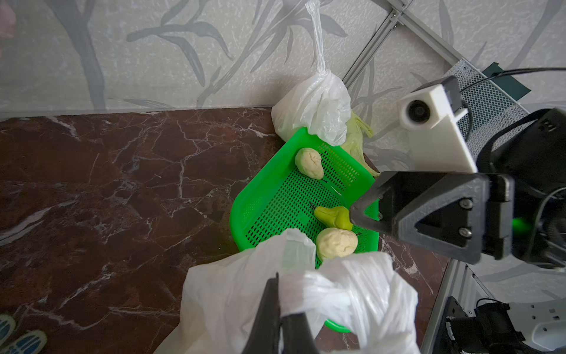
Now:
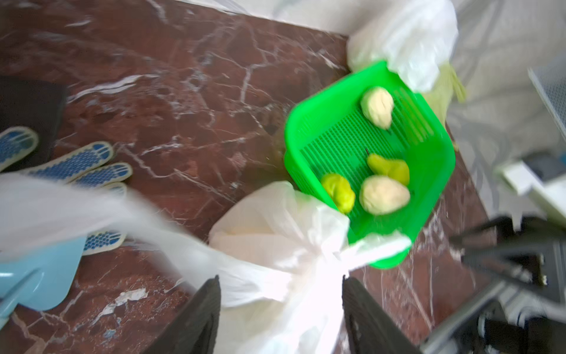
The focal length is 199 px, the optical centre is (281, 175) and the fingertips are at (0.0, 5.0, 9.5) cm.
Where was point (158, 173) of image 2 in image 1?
[86, 324]
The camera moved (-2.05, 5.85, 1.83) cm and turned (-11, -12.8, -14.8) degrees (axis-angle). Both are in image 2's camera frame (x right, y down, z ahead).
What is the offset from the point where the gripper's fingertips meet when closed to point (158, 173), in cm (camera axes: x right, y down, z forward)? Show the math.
Same point in image 1: (86, 324)
Lens distortion: small, but non-square pixels can throw off triangulation
Estimated depth ≈ 28.9 cm
Right of the camera = (x - centre x) × depth / focal length = (158 - 281) × 28.9 / 199 = -17.9 cm
Down from the camera = (y - centre y) × depth / focal length = (173 - 175) × 28.9 / 199 = -0.3 cm
From the fingertips = (right, down, depth) - fingertips = (-17.9, -0.3, 28.9) - (0.0, 5.0, 9.5) = (-17.9, -5.3, 19.4) cm
Would the fingertips close on that exact spot? no
